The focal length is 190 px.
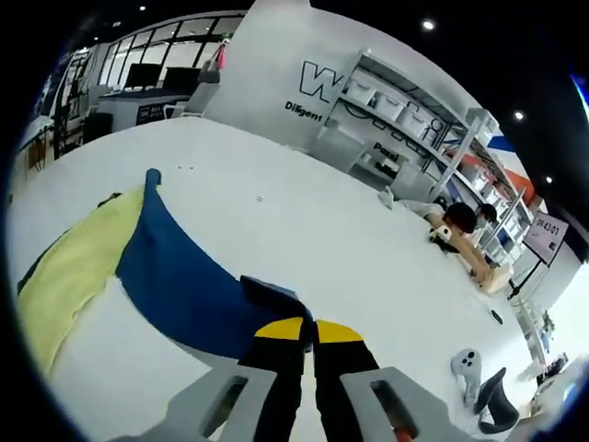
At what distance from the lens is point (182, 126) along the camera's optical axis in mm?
638

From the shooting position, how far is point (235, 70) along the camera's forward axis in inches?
71.31

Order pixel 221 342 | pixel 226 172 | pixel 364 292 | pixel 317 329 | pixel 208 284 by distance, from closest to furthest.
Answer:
pixel 317 329
pixel 221 342
pixel 208 284
pixel 364 292
pixel 226 172

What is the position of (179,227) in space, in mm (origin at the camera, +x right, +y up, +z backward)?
(-191, 4, -252)

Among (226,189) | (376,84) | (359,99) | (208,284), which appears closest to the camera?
(208,284)

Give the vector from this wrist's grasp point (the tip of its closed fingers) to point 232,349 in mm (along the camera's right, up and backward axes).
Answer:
(-88, -70, -39)

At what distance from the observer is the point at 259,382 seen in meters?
0.051

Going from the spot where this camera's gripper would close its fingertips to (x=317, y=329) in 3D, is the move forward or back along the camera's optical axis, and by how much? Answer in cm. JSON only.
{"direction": "back", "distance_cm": 3.5}

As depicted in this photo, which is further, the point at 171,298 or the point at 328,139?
the point at 328,139

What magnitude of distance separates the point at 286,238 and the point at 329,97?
7.925 feet

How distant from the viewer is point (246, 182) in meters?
0.455

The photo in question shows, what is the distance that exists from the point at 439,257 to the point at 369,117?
2.166m

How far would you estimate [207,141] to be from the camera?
58.8 cm

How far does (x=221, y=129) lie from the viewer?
30.48 inches

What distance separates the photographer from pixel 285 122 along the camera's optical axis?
2.254 meters

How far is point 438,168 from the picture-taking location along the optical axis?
88.12 inches

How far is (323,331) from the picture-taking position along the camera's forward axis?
89 millimetres

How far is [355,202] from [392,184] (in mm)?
1590

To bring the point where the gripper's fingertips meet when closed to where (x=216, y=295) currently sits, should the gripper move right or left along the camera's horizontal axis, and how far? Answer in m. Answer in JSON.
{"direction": "left", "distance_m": 0.118}

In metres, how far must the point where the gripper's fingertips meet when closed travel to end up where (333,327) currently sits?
0.035

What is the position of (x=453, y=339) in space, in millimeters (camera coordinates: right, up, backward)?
(341, -251, -298)

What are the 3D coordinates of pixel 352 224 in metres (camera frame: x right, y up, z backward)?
(0.128, 0.018, -0.515)

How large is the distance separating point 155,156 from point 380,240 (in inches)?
26.40

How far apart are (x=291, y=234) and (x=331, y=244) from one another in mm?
89

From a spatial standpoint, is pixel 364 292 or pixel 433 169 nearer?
pixel 364 292

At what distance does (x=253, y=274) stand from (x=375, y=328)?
8.02 inches

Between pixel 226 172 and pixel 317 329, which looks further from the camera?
pixel 226 172
